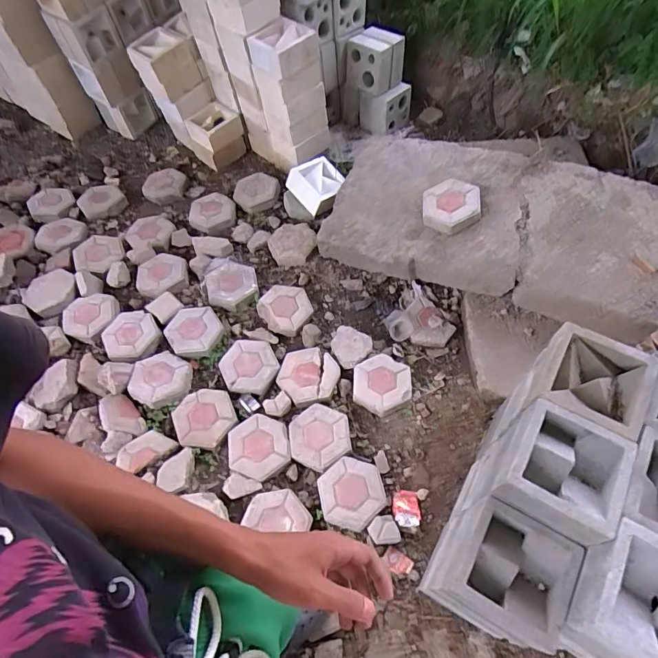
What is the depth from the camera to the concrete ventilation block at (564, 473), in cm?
87.3
